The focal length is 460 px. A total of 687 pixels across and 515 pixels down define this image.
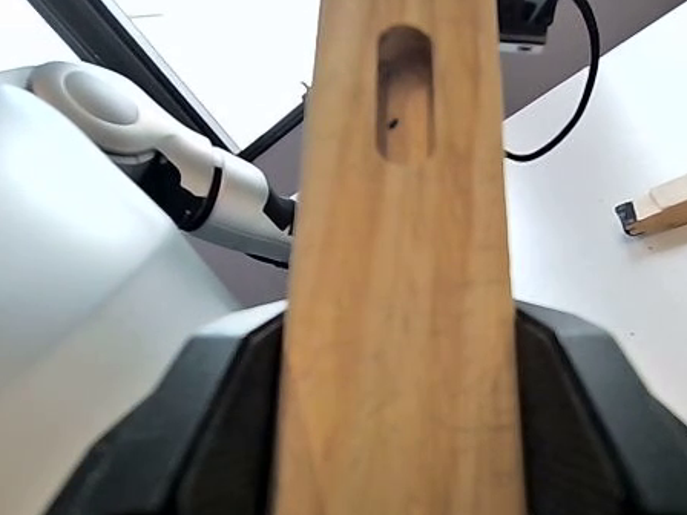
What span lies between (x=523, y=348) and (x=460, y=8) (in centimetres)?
7.6

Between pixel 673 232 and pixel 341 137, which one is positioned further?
pixel 673 232

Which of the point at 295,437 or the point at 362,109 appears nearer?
the point at 295,437

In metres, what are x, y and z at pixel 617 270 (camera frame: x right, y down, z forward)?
(0.202, 0.009, 0.328)

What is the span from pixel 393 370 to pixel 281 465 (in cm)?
2.3

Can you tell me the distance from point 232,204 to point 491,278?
0.309 metres

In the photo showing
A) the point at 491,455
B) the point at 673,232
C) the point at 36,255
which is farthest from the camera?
the point at 673,232

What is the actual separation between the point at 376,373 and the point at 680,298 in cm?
28.0

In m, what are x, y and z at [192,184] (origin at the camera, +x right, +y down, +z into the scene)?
(-0.106, -0.050, 0.346)

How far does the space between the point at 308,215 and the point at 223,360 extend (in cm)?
3.3

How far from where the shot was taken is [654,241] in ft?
1.072

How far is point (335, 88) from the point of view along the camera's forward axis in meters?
0.100

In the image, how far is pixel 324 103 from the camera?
0.324ft

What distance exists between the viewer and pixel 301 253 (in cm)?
8.7

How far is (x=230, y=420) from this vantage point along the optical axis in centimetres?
6.2

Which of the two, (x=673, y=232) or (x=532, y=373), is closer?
(x=532, y=373)

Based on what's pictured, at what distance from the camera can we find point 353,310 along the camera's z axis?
0.081 m

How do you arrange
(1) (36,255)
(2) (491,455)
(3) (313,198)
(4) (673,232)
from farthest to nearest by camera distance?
1. (4) (673,232)
2. (1) (36,255)
3. (3) (313,198)
4. (2) (491,455)

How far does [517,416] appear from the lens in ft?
0.237

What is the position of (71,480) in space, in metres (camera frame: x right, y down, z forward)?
(-0.033, 0.027, 0.057)

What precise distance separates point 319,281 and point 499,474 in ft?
0.144

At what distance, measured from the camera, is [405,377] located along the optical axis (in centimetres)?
7.6

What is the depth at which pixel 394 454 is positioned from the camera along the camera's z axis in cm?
7.1
